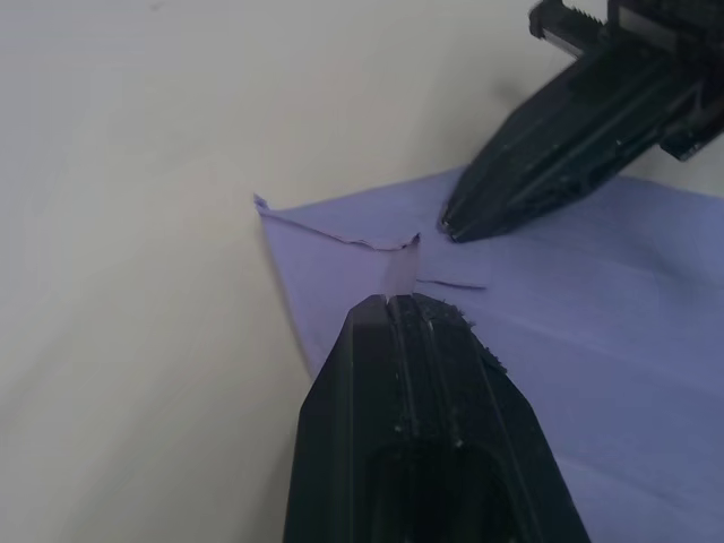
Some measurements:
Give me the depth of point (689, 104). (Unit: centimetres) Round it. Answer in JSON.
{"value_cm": 11}
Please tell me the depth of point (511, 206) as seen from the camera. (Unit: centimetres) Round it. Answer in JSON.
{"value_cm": 12}
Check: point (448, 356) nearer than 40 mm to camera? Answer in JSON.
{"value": false}
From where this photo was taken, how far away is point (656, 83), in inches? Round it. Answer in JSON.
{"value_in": 4}
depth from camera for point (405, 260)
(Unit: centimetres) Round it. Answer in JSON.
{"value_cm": 12}
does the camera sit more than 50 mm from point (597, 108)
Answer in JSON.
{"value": true}
